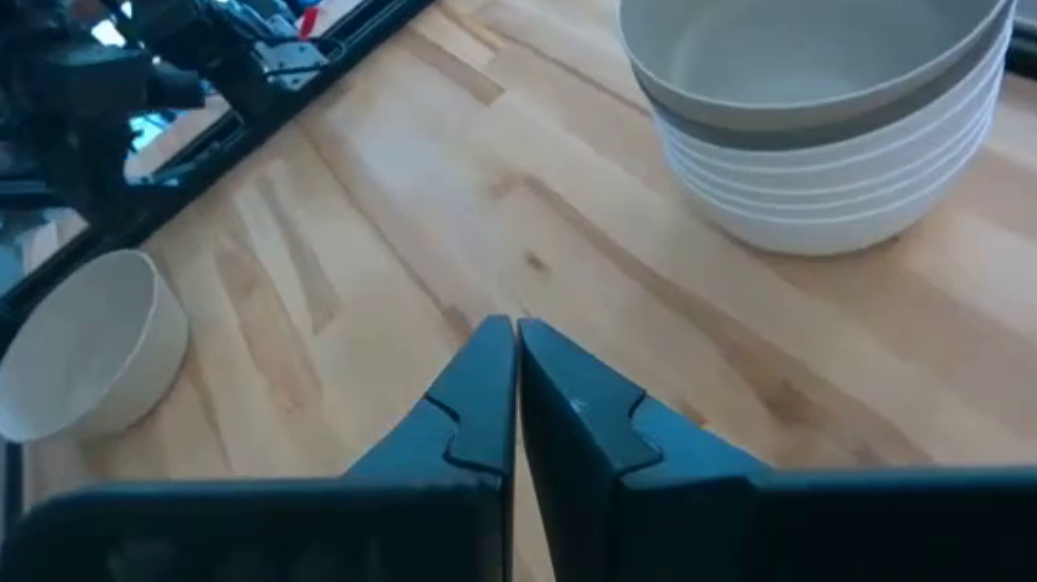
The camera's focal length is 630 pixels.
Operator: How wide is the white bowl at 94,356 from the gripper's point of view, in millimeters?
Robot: Approx. 161 millimeters.
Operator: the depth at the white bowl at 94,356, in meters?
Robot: Approx. 0.567 meters.
